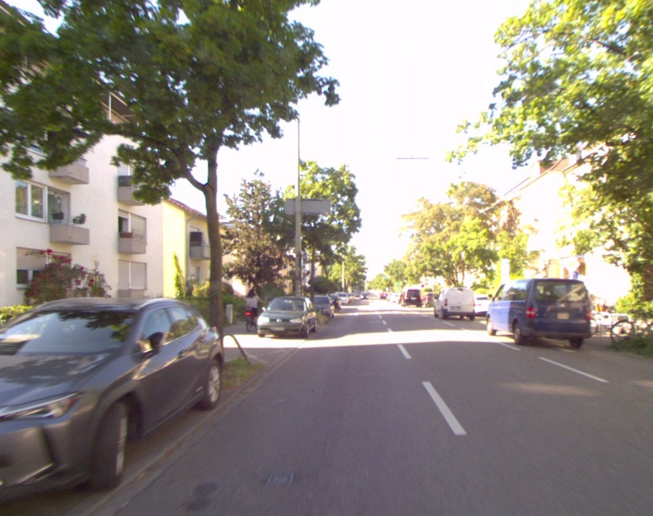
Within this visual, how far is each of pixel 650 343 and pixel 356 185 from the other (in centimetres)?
1757

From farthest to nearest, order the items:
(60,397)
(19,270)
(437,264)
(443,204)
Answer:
(443,204) → (437,264) → (19,270) → (60,397)

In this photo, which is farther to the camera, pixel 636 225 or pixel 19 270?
pixel 636 225

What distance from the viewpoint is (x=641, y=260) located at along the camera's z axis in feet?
87.4

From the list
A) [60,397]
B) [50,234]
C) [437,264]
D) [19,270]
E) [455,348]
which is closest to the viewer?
[60,397]

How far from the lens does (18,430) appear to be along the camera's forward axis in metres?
3.32

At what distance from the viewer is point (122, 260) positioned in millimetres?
28043

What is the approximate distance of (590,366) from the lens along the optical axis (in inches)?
383

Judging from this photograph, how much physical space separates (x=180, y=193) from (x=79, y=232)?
15.2m

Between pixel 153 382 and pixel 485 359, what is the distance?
789 cm

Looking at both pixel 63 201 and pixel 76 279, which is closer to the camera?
pixel 76 279

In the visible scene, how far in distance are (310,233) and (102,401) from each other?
899 inches

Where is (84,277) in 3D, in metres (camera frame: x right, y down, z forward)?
(-10.62, 0.93, 22.39)

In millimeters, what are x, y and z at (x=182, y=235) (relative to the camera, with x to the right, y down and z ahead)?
(-10720, -1636, 37906)

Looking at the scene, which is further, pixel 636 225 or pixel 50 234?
pixel 636 225

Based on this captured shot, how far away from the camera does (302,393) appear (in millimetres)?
8054

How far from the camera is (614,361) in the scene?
10.6 meters

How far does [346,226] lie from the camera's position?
2381cm

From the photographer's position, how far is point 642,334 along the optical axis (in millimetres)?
11701

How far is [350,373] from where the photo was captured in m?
9.82

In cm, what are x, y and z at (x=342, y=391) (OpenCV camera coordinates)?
(30, 224, 798)

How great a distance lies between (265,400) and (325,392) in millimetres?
1009

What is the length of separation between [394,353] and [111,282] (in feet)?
64.4
